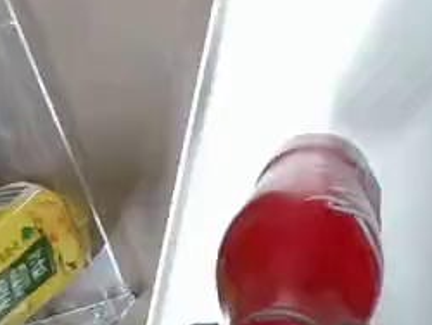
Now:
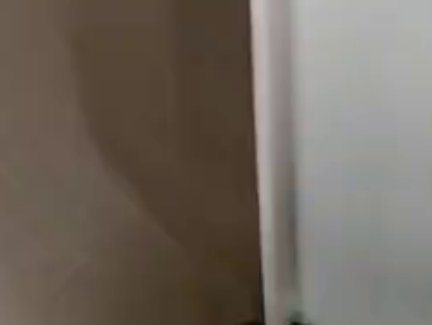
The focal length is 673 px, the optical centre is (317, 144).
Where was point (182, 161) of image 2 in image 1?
[177, 36]
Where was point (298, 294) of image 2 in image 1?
[209, 101]
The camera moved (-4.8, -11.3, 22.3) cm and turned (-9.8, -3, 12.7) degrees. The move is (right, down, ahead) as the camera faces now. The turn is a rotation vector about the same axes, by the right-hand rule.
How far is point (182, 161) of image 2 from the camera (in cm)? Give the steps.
In image 1: (177, 36)
Lens distortion: small
With the camera's turn undone = (177, 36) rotated by (9.8, 3, -12.7) degrees = (175, -53)
Parallax in y = -53 - 161 = -214 px
Pixels from centre = -53 - 144 = -197 px
Depth = (focal length * move down - pixels from centre * move ahead) / parallax = (673 * (-11.3) - (-197) * 22.3) / (-214) = (-7604.9 - (-4393.1)) / (-214) = -3211.8 / (-214) = 15.0 cm
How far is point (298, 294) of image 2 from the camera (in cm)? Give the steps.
In image 1: (209, 101)
Lens distortion: small
With the camera's turn undone = (209, 101) rotated by (9.8, 3, -12.7) degrees = (223, 6)
Parallax in y = 6 - 294 = -288 px
Pixels from centre = 6 - 144 = -138 px
Depth = (focal length * move down - pixels from centre * move ahead) / parallax = (673 * (-11.3) - (-138) * 22.3) / (-288) = (-7604.9 - (-3077.4)) / (-288) = -4527.5 / (-288) = 15.7 cm
